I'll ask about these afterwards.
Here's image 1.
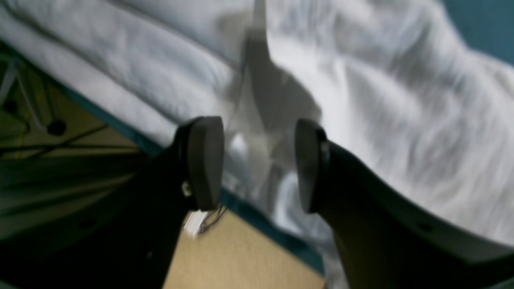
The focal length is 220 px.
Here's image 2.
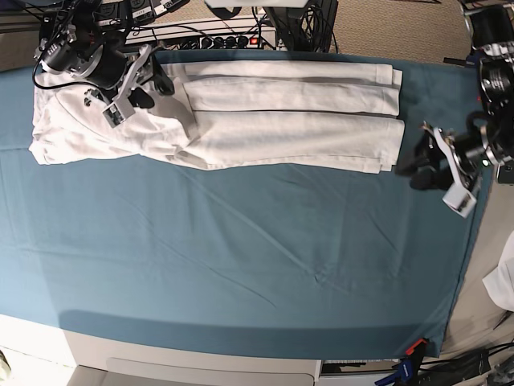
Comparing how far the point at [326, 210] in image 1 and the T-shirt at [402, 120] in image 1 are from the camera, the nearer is the point at [326, 210] in image 1.
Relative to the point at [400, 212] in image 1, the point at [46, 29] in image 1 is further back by thirteen centimetres.
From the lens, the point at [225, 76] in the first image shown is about seventeen centimetres away.
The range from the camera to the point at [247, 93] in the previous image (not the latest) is seventeen centimetres.
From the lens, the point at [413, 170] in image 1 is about fifteen centimetres away.
